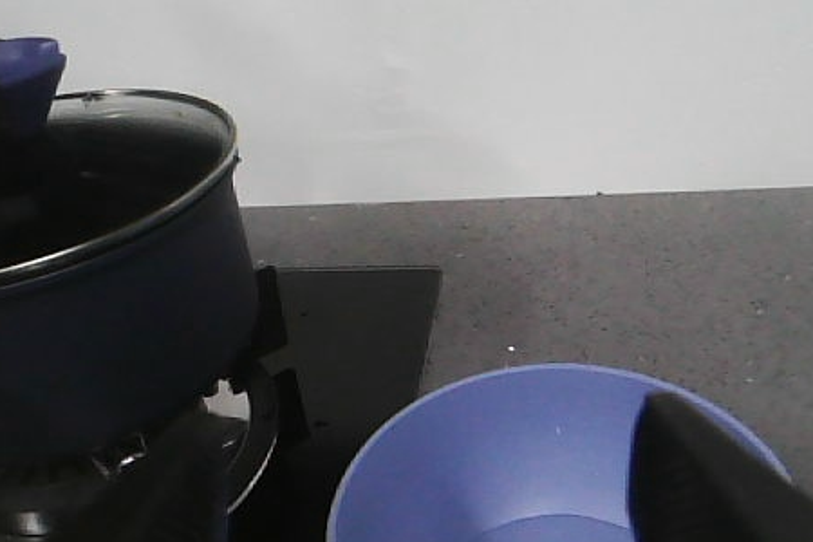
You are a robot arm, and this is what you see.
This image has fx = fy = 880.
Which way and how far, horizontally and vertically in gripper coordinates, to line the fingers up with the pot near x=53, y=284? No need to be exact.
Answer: To center the pot near x=53, y=284 on the tool axis, the gripper moves 5 inches to the left and 2 inches down.
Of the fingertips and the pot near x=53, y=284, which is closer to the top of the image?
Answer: The pot near x=53, y=284 is nearer the top of the image than the fingertips.
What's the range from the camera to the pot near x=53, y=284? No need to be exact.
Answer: The distance from the camera to the pot near x=53, y=284 comes out to 12 inches.
